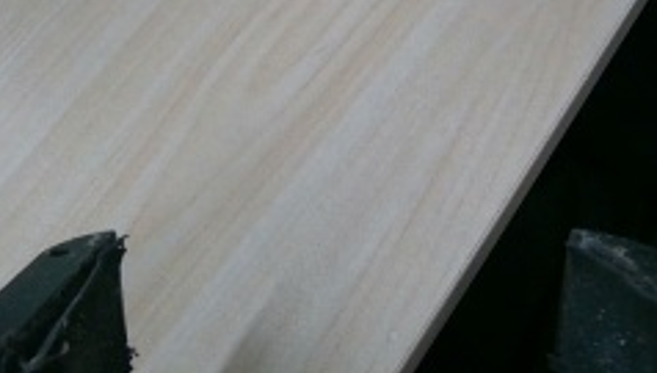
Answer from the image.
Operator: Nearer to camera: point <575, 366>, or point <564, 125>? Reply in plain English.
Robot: Going with point <575, 366>.
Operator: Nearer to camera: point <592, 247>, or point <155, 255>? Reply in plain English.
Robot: Going with point <592, 247>.
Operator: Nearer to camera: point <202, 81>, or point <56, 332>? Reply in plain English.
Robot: Going with point <56, 332>.
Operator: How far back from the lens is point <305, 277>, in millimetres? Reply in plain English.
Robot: About 124 mm from the camera.
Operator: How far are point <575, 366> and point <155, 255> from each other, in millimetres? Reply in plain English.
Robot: It comes to 87 mm.
